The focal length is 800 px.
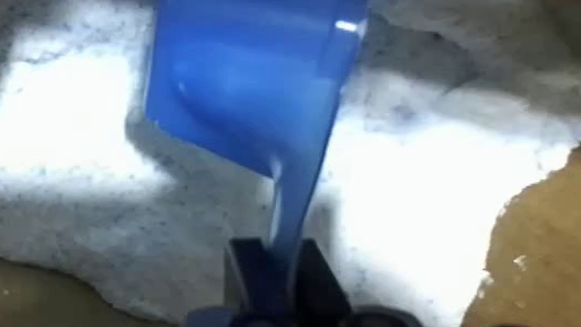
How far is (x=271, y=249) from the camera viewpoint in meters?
0.166

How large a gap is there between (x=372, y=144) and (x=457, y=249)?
2.06 inches

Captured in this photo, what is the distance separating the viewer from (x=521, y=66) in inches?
10.74

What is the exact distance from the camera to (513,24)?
0.253 m

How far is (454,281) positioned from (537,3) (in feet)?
0.354

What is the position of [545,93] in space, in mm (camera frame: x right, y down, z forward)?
(80, -22, 283)

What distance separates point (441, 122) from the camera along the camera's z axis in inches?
11.55

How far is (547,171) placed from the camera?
303 mm

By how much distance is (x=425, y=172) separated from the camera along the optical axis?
0.301m

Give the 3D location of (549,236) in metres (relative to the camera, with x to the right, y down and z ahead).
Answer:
(0.087, 0.026, 0.301)

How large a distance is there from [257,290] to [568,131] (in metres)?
0.181

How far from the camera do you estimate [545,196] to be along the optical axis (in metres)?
0.303

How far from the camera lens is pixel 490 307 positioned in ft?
1.013

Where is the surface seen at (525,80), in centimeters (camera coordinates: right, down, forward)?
(7.3, -2.6, 27.9)

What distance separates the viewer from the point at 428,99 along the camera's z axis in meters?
0.288
